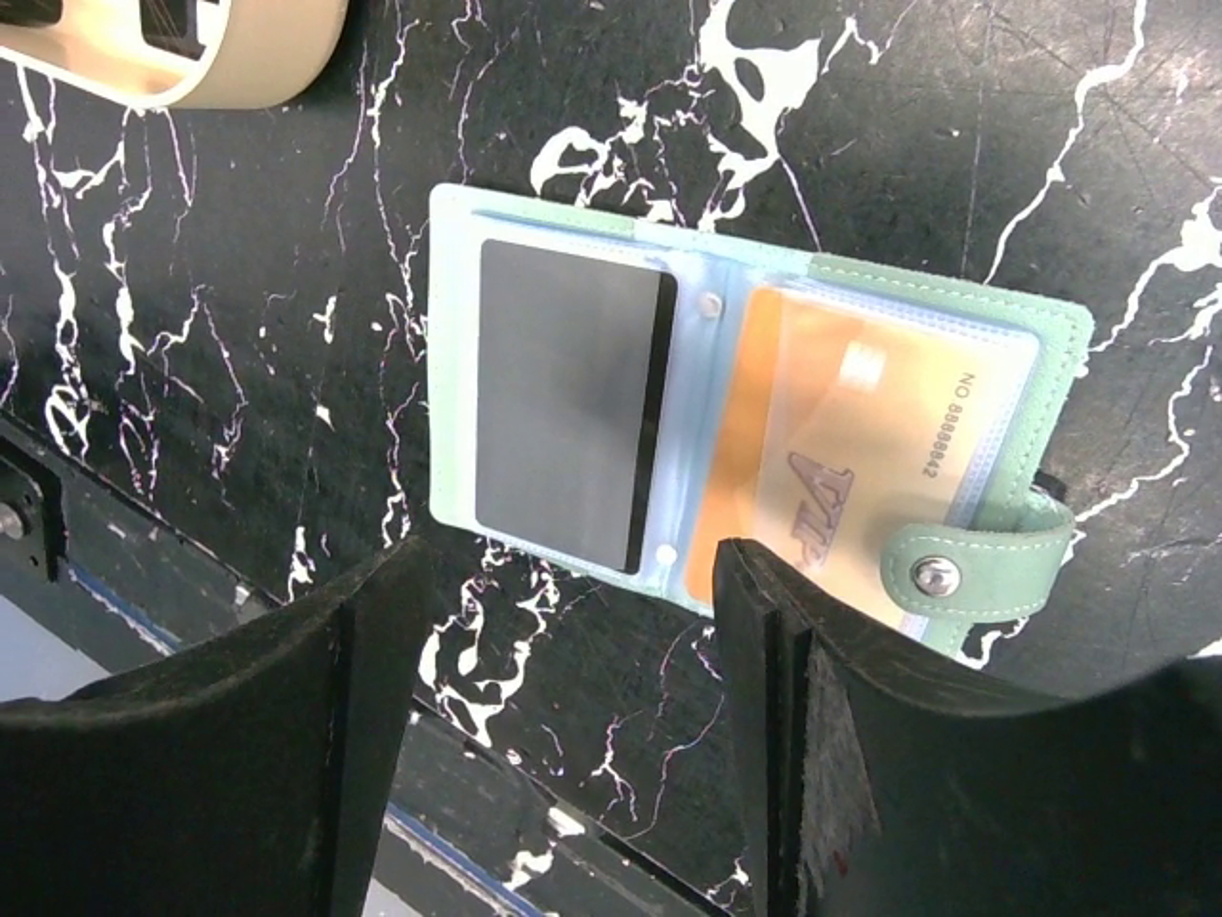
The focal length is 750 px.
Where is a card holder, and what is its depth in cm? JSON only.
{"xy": [652, 392], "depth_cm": 19.0}
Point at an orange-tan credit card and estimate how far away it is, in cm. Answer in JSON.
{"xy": [854, 419], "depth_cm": 17.0}
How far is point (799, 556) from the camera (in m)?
0.189
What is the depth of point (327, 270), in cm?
23.0
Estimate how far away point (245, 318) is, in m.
0.253
